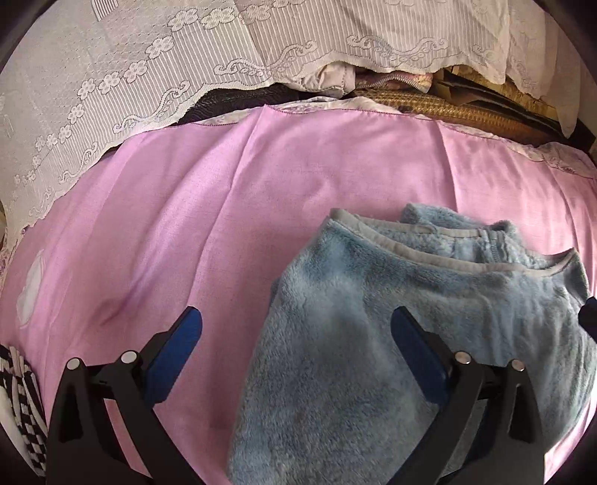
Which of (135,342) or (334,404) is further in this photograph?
(135,342)

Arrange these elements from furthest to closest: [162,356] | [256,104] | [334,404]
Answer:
[256,104] → [334,404] → [162,356]

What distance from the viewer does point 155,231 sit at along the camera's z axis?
20.7 centimetres

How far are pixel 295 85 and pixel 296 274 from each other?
352 mm

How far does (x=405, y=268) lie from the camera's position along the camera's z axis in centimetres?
13.8

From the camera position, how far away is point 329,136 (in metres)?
0.250

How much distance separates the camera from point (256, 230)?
0.212 meters

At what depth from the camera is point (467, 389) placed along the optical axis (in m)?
0.046

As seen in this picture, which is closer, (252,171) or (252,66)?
(252,171)

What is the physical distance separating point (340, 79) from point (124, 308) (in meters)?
0.445

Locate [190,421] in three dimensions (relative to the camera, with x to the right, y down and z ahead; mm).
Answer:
(-78, 131, 119)

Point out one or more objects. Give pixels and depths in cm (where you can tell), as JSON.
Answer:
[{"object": "pink satin bedspread", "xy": [231, 224], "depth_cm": 21.7}, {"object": "white lace curtain", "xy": [149, 75]}, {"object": "fluffy light-blue fleece garment", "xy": [373, 336], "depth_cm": 11.9}, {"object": "black-and-white checked cloth", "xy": [22, 403]}]

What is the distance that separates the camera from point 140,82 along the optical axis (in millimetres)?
258

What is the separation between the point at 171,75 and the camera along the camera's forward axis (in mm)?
271

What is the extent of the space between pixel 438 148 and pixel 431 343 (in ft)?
0.808

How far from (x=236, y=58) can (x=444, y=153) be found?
347 millimetres

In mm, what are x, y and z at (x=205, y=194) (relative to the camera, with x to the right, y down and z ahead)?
(-100, -56, 237)

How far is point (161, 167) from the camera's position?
0.883ft
